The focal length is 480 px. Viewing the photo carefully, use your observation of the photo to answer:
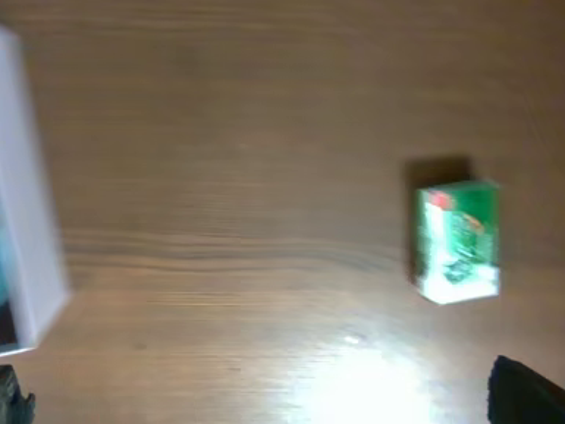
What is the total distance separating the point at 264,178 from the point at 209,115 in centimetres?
6.3

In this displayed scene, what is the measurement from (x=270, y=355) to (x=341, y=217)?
125 mm

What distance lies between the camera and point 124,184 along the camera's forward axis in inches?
13.45

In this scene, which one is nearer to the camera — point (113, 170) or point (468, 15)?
point (113, 170)

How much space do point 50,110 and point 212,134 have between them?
116 mm

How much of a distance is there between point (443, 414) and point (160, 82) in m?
0.366

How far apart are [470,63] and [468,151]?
67 mm

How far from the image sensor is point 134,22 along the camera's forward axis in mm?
325

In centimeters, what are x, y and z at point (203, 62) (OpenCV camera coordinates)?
(-5.7, -10.7, 33.9)

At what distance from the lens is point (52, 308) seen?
30.9cm

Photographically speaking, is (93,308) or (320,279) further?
(320,279)

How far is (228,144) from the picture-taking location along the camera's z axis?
352 mm

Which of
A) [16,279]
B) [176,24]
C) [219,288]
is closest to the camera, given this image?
[16,279]

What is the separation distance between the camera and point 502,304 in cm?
42.1

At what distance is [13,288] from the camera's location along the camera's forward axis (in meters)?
0.252

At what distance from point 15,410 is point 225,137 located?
0.278 m

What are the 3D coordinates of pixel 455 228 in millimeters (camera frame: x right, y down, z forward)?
(127, 12, 365)

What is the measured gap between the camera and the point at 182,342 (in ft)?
1.215

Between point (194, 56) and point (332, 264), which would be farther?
point (332, 264)

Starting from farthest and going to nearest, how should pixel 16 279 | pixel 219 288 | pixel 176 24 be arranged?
pixel 219 288 > pixel 176 24 > pixel 16 279

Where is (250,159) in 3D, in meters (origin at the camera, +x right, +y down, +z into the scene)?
(-0.025, -0.040, 0.357)

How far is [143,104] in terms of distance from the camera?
13.20 inches

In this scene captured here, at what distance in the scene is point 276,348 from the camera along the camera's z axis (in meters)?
0.387
